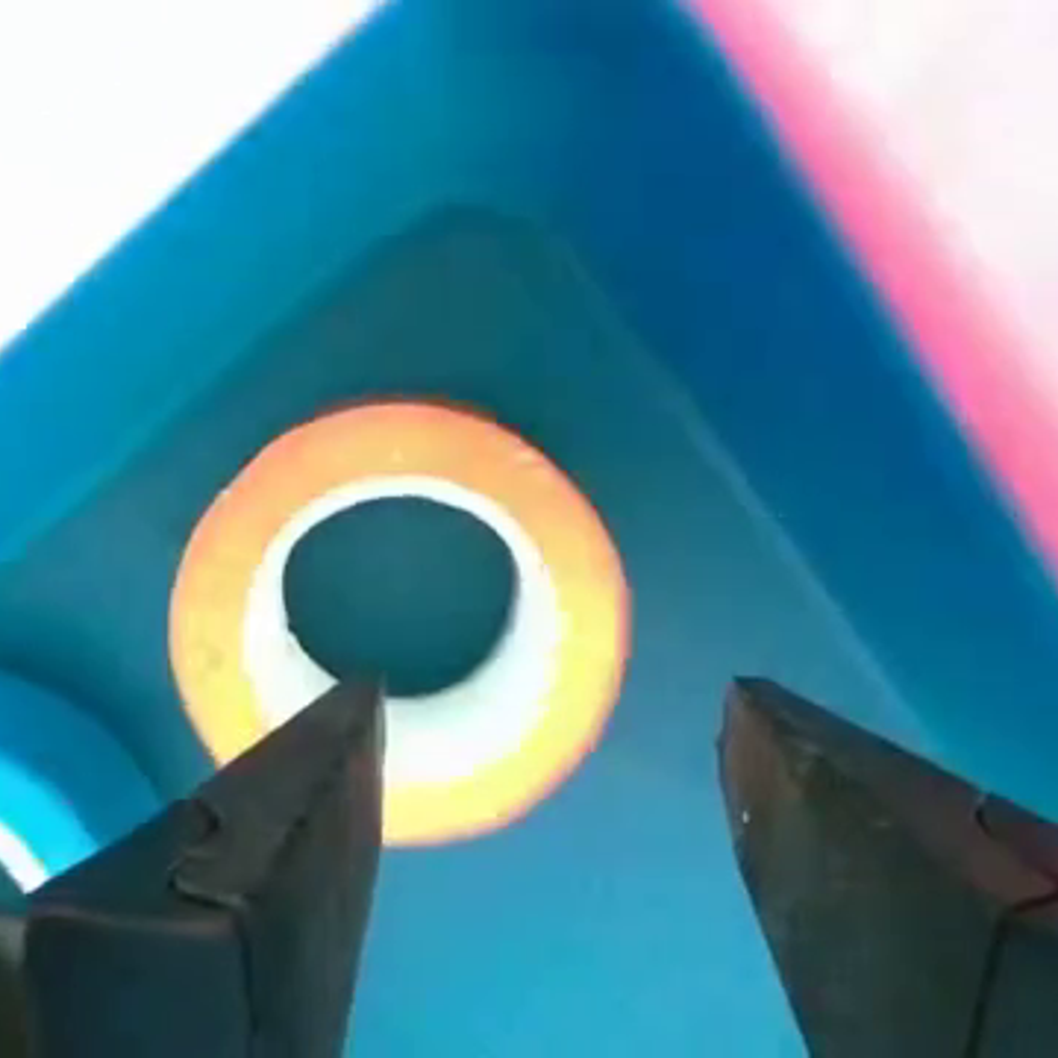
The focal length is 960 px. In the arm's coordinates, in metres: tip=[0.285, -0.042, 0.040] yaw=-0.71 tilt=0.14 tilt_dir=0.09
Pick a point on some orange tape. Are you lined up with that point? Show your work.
Orange tape: pixel (401, 615)
Spot straight below the gripper: (492, 586)
Gap right in the picture ≈ -0.015 m
Gap up in the picture ≈ -0.005 m
Picture right, in the arm's axes = (cos(yaw), sin(yaw)) = (cos(-0.71), sin(-0.71)) = (0.758, -0.652)
Picture up, in the arm's axes = (-sin(yaw), cos(yaw)) = (0.652, 0.758)
Move = gap right × picture right + gap up × picture up = -0.015 × (0.758, -0.652) + (-0.005) × (0.652, 0.758) = (-0.015, 0.006) m
Target = tip + move = (0.285, -0.042) + (-0.015, 0.006) = (0.270, -0.036) m
Length of the move = √((-0.015)² + 0.006²) = 0.016 m
Lined up (within 0.02 m)? 0.016 < 0.02, so yes
